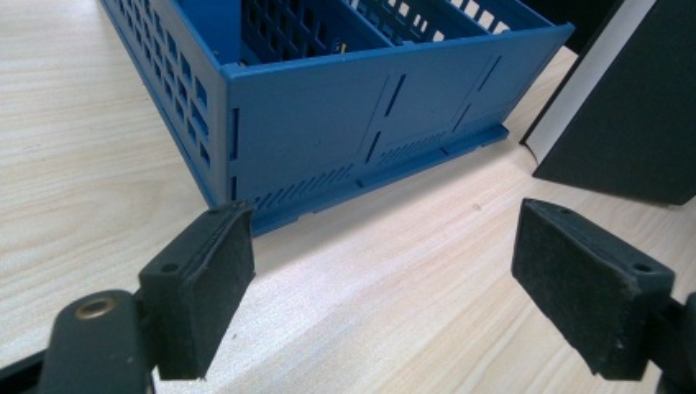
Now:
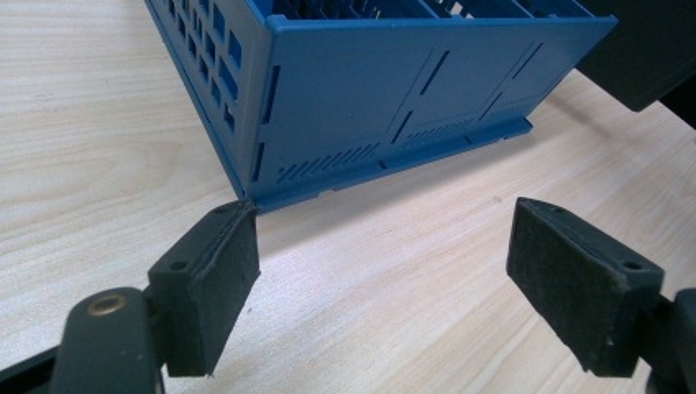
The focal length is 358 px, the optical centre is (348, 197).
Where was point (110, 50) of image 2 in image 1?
[93, 97]
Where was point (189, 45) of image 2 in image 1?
[165, 87]
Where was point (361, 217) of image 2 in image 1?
[342, 236]
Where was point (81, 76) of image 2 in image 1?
[66, 125]
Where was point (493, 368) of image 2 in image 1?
[478, 374]
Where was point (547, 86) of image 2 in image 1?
[516, 93]
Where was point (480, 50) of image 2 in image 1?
[437, 70]
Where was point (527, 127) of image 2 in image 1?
[504, 132]
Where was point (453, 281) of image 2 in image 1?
[435, 291]
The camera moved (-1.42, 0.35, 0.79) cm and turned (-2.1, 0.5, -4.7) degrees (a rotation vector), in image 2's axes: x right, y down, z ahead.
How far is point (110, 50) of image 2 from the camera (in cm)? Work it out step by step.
Match in image 1: (93, 97)
Lens distortion: small
Without the rotation = (93, 97) rotated by (2.1, -0.5, 4.7) degrees = (95, 61)
Shift in x = 95 - 110 = -15 px
Pixels from centre = 95 - 348 = -253 px
Depth = (focal length × move right - pixels from centre × move ahead) / shift = (358 × (-1.42) - (-253) × 0.79) / (-15) = (-508.36 - (-199.87)) / (-15) = -308.49 / (-15) = 20.6 cm
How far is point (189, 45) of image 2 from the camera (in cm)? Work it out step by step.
Match in image 1: (165, 87)
Lens distortion: small
Without the rotation = (165, 87) rotated by (2.1, -0.5, 4.7) degrees = (169, 57)
Shift in x = 169 - 189 = -20 px
Pixels from centre = 169 - 348 = -179 px
Depth = (focal length × move right - pixels from centre × move ahead) / shift = (358 × (-1.42) - (-179) × 0.79) / (-20) = (-508.36 - (-141.41)) / (-20) = -366.95 / (-20) = 18.3 cm
